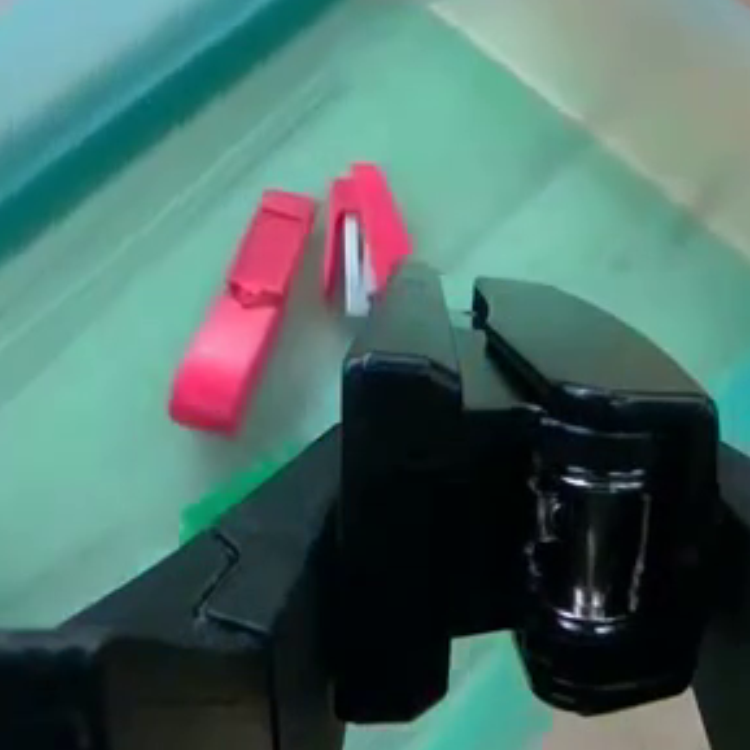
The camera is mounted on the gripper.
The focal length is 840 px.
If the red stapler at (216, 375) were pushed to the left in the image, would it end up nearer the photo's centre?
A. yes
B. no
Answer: B
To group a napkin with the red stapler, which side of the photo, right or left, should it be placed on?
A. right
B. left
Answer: B
